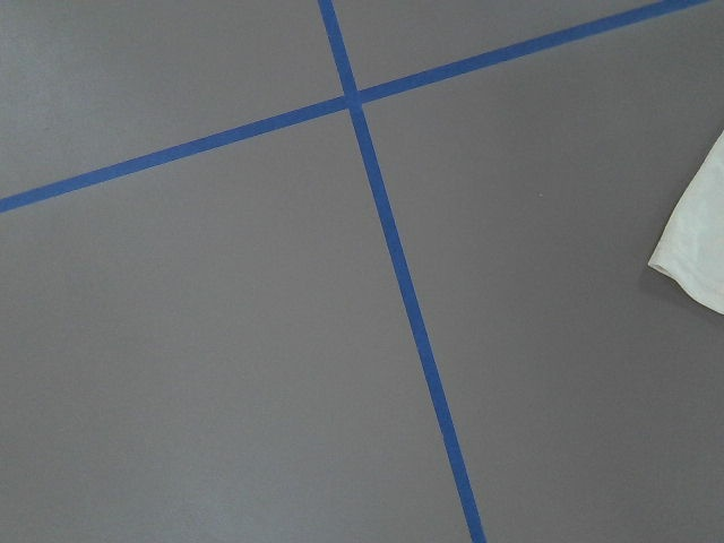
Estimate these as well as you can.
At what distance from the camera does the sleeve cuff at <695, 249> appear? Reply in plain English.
In camera coordinates, the sleeve cuff at <695, 249> has a depth of 14.6 inches.

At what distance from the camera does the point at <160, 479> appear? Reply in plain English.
In camera coordinates, the point at <160, 479> has a depth of 15.4 inches.

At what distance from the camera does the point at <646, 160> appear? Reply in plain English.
In camera coordinates, the point at <646, 160> has a depth of 14.8 inches.

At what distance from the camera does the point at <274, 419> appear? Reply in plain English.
In camera coordinates, the point at <274, 419> has a depth of 15.3 inches.

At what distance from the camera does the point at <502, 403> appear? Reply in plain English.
In camera coordinates, the point at <502, 403> has a depth of 15.0 inches.

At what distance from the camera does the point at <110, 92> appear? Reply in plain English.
In camera coordinates, the point at <110, 92> has a depth of 15.6 inches.

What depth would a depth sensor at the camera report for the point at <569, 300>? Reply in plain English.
From the lens, the point at <569, 300> is about 14.9 inches away.

